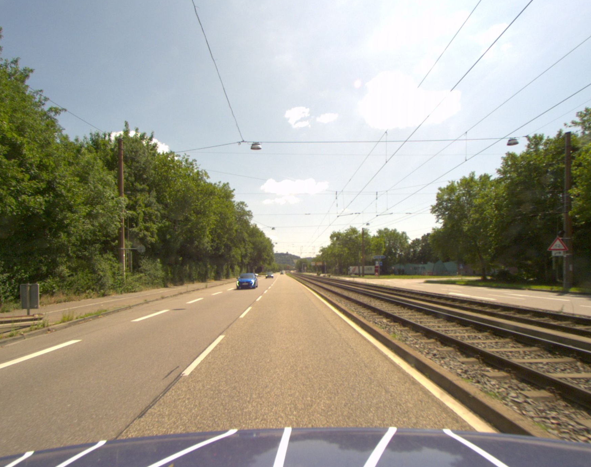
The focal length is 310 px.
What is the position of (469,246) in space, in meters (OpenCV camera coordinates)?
(23.22, 1.96, 42.22)

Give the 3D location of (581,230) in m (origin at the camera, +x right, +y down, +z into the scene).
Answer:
(24.72, -0.08, 27.61)

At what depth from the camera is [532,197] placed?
31.2 meters

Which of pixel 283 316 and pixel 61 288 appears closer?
pixel 283 316

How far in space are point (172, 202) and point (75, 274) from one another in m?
16.9

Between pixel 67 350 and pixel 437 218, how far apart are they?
47.8 metres

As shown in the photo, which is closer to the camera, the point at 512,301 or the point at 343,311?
the point at 343,311

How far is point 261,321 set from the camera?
32.7 feet

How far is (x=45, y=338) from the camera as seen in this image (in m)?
8.42

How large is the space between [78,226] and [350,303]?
14.5 metres

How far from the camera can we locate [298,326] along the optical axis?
29.1 ft

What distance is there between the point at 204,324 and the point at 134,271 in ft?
63.0

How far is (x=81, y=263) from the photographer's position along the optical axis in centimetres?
1765

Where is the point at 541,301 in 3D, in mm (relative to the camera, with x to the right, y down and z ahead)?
(12368, 3462, 15545)

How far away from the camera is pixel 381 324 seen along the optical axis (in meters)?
8.54

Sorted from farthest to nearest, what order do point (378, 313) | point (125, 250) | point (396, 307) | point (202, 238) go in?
point (202, 238), point (125, 250), point (396, 307), point (378, 313)

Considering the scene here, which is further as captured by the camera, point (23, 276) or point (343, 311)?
point (23, 276)

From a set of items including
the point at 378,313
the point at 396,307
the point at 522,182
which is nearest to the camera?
the point at 378,313

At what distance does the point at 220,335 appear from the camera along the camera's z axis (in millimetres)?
7855

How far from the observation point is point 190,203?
32933 mm

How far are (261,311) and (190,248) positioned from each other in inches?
1135

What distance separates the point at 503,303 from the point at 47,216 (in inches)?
840

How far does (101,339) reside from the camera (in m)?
7.94
